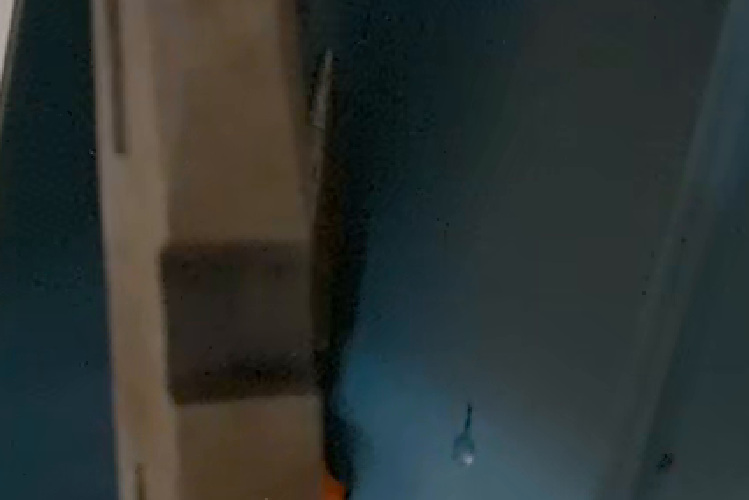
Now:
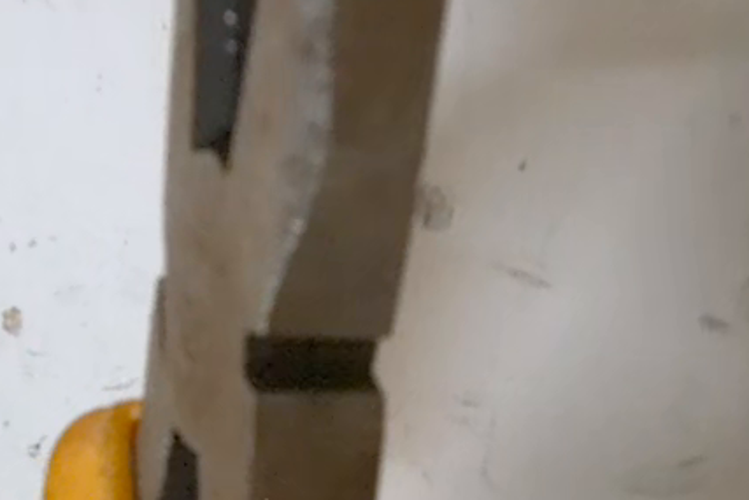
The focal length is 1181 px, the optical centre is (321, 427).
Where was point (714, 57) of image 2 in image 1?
out of view
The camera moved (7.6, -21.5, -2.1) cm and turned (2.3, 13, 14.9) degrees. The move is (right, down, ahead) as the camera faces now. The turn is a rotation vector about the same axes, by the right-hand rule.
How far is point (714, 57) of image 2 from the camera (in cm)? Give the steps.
Same point in image 1: out of view, so can't triangulate
Depth ≈ 10.0 cm
